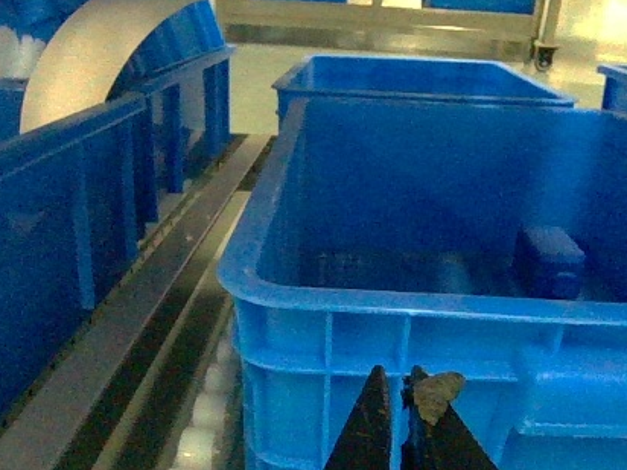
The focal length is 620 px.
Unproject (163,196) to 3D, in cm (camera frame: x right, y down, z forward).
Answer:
(-18.0, -4.6, 76.2)

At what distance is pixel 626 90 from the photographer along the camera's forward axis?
903 mm

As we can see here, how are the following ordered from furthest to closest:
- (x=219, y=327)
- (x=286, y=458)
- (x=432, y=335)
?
(x=219, y=327), (x=286, y=458), (x=432, y=335)

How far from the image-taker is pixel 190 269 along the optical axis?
24.16 inches

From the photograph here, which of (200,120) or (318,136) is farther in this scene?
(200,120)

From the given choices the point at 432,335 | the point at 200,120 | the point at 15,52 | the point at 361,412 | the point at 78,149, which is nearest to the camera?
the point at 361,412

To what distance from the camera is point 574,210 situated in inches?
24.35

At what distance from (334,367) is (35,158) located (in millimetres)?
270

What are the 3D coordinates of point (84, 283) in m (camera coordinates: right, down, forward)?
(-0.180, 0.039, 0.498)

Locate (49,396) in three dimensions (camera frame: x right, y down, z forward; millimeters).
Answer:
(-165, 102, 392)

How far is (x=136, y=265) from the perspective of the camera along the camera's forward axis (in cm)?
60.5

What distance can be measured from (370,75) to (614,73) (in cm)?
38.4

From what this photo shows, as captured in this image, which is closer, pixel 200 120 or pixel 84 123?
pixel 84 123

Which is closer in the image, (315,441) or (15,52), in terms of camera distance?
(315,441)

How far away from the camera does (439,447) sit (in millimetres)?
77

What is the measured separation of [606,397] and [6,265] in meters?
0.341

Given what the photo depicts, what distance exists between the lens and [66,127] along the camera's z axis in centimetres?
43.7

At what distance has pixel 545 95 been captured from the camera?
27.83 inches

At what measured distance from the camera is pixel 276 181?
1.097ft

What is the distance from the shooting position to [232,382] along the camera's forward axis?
44.5 centimetres

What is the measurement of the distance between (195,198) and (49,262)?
1.223 ft

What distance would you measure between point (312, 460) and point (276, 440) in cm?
1.6

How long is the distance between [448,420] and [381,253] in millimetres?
563
